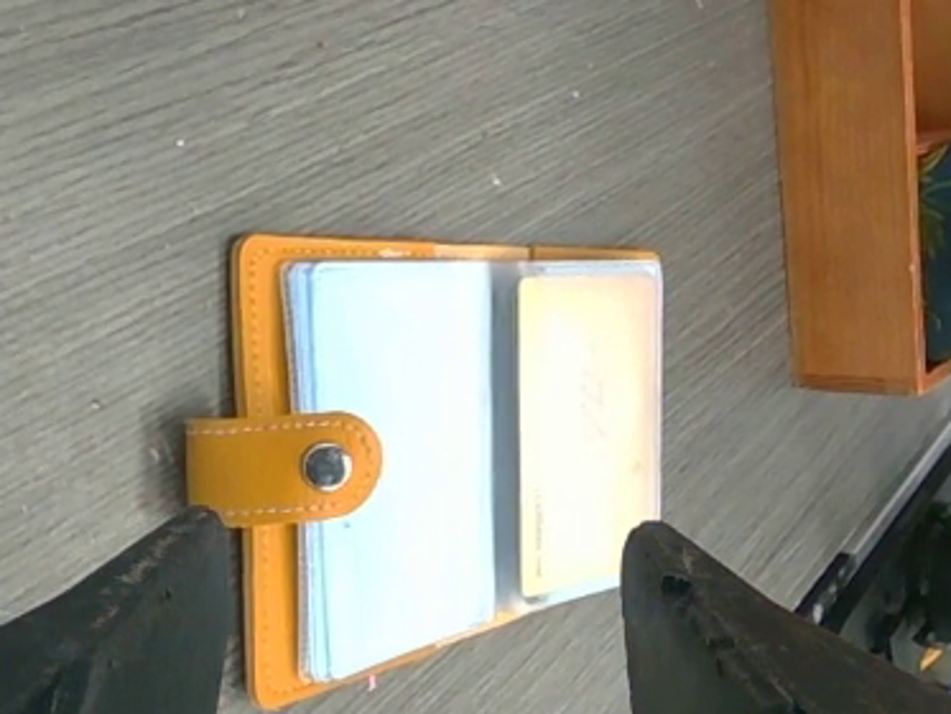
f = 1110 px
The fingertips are 0.091 m off the table.
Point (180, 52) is 0.000 m above the table.
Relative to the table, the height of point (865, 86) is 0.034 m.
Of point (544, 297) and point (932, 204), point (932, 204) is higher.
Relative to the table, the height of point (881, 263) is 0.037 m.
